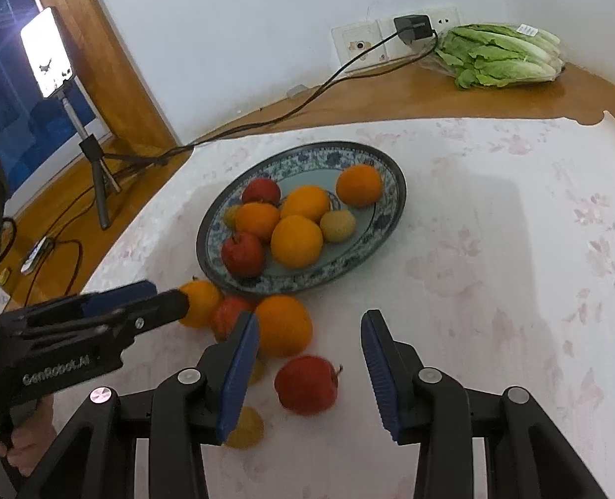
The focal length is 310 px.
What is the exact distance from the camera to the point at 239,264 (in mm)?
202

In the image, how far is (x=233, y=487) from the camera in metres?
0.13

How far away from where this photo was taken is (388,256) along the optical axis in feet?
0.66

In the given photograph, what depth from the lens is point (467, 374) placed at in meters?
0.13

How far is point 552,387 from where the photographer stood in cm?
10.7

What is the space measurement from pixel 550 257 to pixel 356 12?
0.49 metres

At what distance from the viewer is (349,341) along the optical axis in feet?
0.56

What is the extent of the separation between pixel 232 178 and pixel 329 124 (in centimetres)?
14.2

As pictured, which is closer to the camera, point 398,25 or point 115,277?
point 115,277

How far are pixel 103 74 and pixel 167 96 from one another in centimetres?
12.9

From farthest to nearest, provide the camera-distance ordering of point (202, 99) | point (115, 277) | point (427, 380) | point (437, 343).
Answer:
point (202, 99) > point (115, 277) > point (437, 343) > point (427, 380)

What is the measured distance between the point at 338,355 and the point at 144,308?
11.1 centimetres

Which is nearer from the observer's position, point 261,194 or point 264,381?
point 264,381

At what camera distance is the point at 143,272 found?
279 mm

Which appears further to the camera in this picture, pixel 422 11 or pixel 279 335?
pixel 422 11

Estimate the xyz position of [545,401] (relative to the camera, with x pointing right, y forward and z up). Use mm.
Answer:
(119, 105, -78)

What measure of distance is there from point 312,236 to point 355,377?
0.09 metres

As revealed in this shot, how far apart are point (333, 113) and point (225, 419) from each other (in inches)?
15.74

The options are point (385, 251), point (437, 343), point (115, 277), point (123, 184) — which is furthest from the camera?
point (123, 184)

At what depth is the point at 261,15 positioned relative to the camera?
38.7cm

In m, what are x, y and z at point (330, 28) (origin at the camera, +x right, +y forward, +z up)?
(0.039, 0.423, 0.378)

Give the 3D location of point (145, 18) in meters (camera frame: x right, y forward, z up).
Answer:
(-0.265, 0.335, 0.370)

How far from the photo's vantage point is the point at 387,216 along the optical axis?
20.7 centimetres
